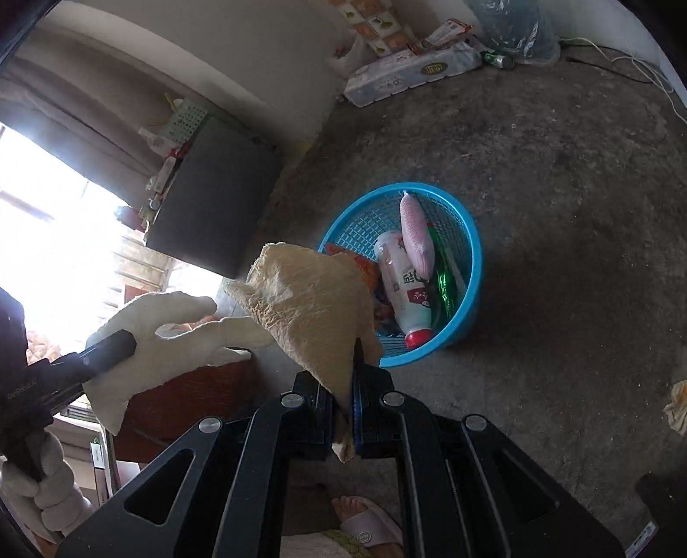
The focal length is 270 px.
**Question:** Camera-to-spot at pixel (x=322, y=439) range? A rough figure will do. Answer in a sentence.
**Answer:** The photo places the spot at pixel (x=322, y=439) at a depth of 6 cm.

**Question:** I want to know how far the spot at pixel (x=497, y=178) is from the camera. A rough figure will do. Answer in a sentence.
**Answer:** The spot at pixel (x=497, y=178) is at a depth of 47 cm.

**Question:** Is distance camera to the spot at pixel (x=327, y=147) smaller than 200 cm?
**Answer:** Yes

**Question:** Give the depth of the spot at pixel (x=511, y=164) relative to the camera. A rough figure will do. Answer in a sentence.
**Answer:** From where the picture was taken, the spot at pixel (x=511, y=164) is about 46 cm away.

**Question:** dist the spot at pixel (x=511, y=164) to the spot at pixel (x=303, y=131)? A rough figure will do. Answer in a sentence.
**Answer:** The distance separating the spot at pixel (x=511, y=164) and the spot at pixel (x=303, y=131) is roughly 82 cm.

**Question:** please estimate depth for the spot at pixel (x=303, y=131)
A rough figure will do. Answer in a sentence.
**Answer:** The distance between the camera and the spot at pixel (x=303, y=131) comes out to 97 cm.

